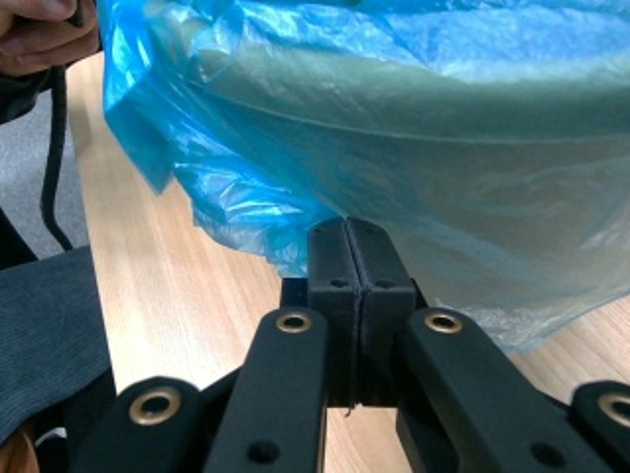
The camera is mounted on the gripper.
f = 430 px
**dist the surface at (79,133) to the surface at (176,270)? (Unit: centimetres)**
My estimate is 21.5 centimeters.

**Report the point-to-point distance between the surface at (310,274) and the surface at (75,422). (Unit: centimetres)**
It comes to 27.6 centimeters.

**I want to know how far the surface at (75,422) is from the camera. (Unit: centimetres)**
That's 27.7 centimeters.

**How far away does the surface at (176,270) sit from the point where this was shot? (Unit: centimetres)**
Close to 29.5 centimeters.

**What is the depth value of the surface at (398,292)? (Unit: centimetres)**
Roughly 7.7 centimeters from the viewpoint.

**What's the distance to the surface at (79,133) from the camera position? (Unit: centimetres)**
It's 40.8 centimeters away.

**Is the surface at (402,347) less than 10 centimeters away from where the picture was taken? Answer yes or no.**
Yes

